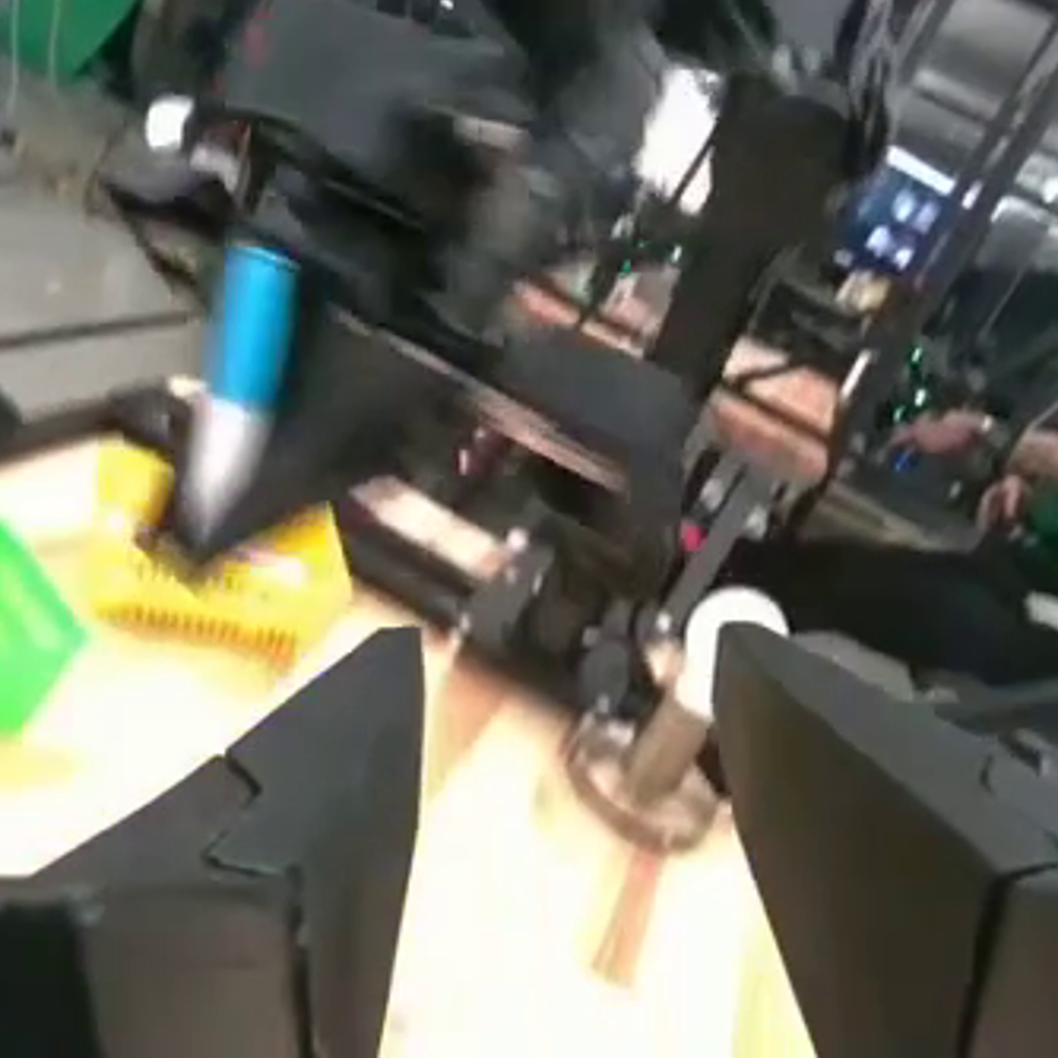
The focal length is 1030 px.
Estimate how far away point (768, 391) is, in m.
2.104
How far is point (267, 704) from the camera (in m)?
0.574
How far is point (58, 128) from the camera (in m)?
4.615
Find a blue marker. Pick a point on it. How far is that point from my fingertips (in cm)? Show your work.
Where the fingertips would meet: pixel (579, 677), depth: about 11.0 cm
Blue marker: pixel (258, 280), depth: about 25.2 cm
Forward = object depth - fingertip depth = 25.2 - 11.0 = 14.2 cm
Right of the fingertips: about -6.6 cm
Down from the fingertips: about -7.2 cm
Total distance = sqrt(forward^2 + right^2 + down^2) = sqrt(14.2^2 + (-6.6)^2 + (-7.2)^2) = 17.2 cm
